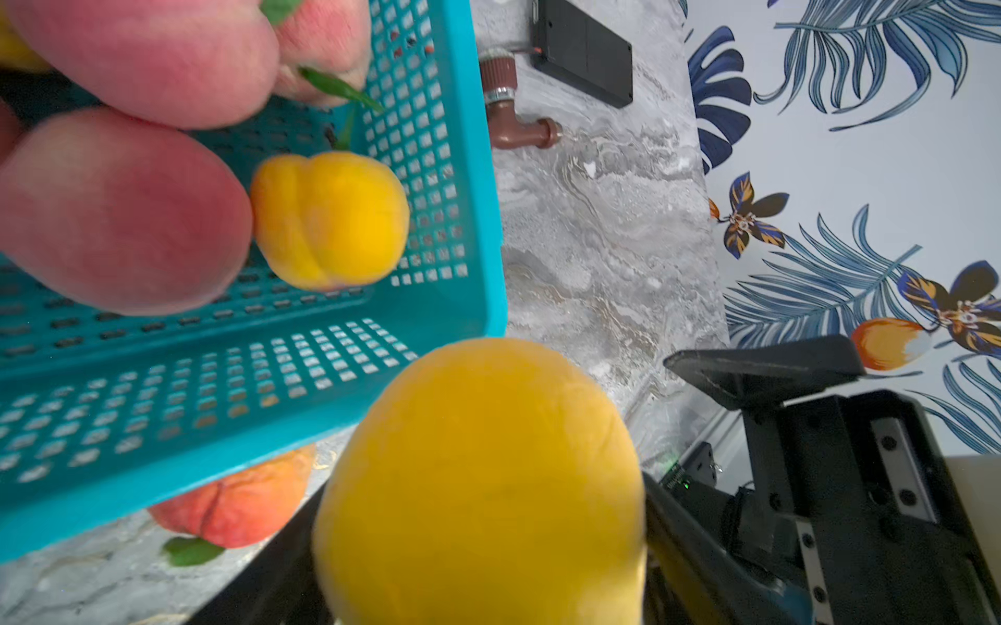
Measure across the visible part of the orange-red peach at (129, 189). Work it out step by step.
True size ≈ 6.9 cm
Endpoints: (92, 305), (151, 123)
Size in the image = √((151 - 92)² + (305 - 123)²) = 191 px
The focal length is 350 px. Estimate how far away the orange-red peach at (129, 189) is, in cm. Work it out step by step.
Depth = focal length × true size / size in the image = 350 × 6.9 / 191 = 12.6 cm
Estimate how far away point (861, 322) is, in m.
0.526
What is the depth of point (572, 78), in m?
0.367
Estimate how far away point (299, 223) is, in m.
0.169
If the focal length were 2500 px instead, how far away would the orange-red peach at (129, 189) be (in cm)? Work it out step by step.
Depth = focal length × true size / size in the image = 2500 × 6.9 / 191 = 90.3 cm
